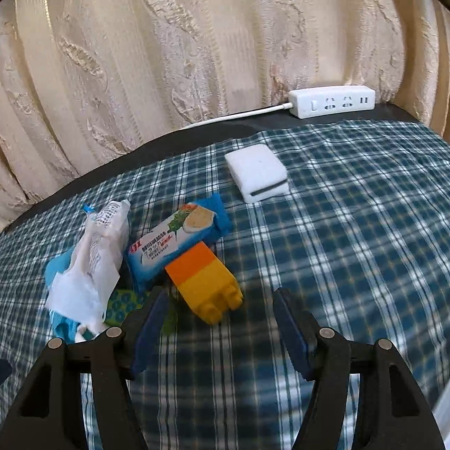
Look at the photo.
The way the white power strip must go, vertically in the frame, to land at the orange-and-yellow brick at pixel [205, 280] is down.
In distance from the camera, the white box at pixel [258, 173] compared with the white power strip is closer.
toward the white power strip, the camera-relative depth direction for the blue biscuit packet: farther
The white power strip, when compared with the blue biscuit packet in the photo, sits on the right.
